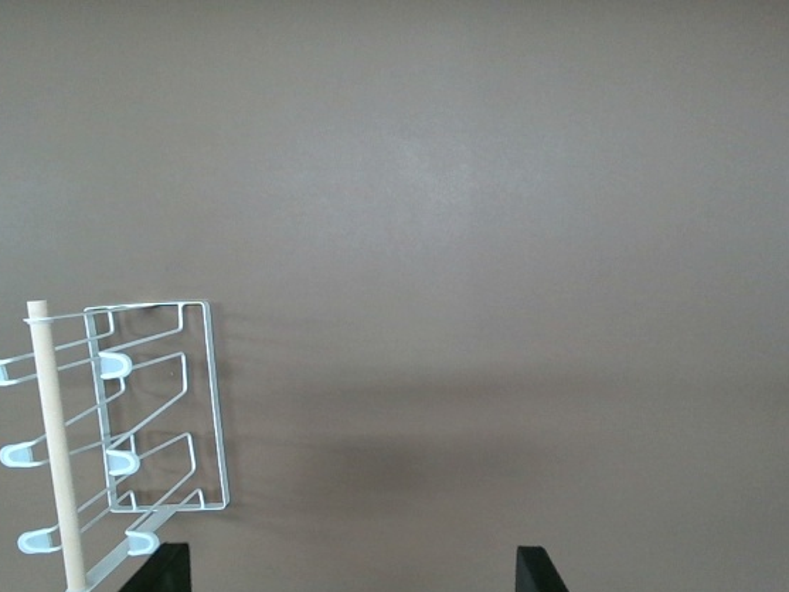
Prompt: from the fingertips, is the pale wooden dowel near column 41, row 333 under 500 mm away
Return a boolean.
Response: true

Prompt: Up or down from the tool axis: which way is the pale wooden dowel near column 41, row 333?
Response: up

